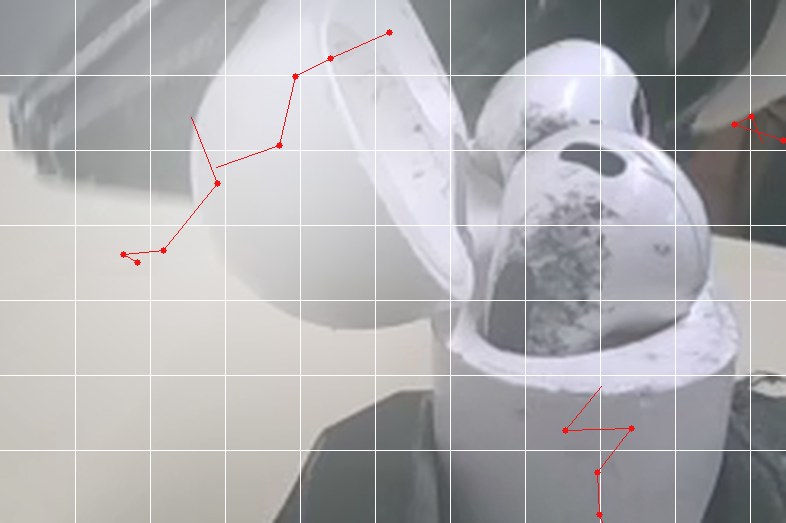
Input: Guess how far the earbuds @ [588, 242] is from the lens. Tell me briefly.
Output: 78 mm from the camera.
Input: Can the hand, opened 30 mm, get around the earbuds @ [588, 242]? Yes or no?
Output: Yes.
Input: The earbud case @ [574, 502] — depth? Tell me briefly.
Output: Looks like 79 mm.
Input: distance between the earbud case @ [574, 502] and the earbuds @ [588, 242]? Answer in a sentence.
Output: The distance is about 16 mm.
